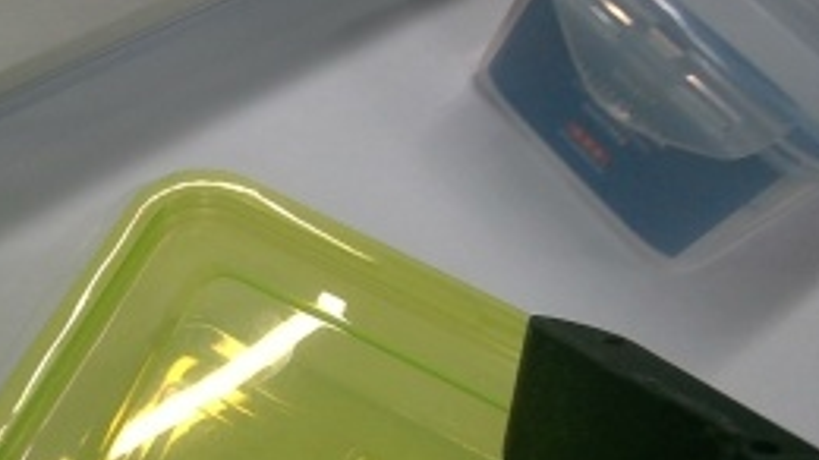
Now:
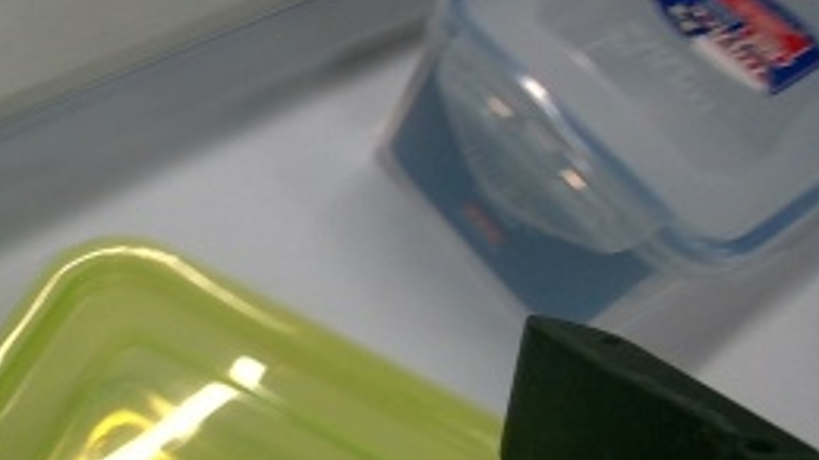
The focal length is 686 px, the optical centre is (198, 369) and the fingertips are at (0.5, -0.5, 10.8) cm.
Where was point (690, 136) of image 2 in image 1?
out of view
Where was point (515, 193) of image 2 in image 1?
[628, 106]
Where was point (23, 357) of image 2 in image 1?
[111, 291]
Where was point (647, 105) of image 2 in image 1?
[778, 6]
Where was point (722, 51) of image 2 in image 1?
out of view
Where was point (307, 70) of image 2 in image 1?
out of view
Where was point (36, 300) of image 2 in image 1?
[119, 237]
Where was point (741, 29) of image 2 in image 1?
out of view
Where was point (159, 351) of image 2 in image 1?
[245, 282]
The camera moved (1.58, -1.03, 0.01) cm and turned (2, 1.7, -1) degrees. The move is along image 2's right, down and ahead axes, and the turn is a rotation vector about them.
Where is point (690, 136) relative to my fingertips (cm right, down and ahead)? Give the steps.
Match in image 1: out of view, so can't triangulate
Depth ≈ 20.0 cm
Right of the camera ≈ 14.5 cm
Down from the camera ≈ -6.9 cm
From the fingertips = (right, down, depth) - fingertips = (14.5, -6.9, 20.0) - (0.5, -0.5, 10.8) = (14.0, -6.4, 9.2) cm
Between the fingers? no
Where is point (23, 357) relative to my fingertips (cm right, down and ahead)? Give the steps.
Match in image 1: (111, 291)
Lens distortion: small
Corrected for the turn = (111, 291) rotated by (-2, -1.7, 1) degrees = (92, 313)
Shift in x = 92 - 23 = 69 px
Pixels from centre = 92 - 198 = -106 px
Depth = (focal length · move right - pixels from centre · move ahead) / shift = (686 · 1.58 - (-106) · 0.01) / 69 = (1083.88 - (-1.06)) / 69 = 1084.94 / 69 = 15.7 cm
Right of the camera = (x - centre x) · depth / focal length = (23 - 198) · 15.7 / 686 = -4.0 cm
Down from the camera = (y - centre y) · depth / focal length = (357 - 369) · 15.7 / 686 = -0.3 cm
From the fingertips = (right, down, depth) - fingertips = (-4.0, -0.3, 15.7) - (0.5, -0.5, 10.8) = (-4.5, 0.2, 4.9) cm
Between the fingers? no
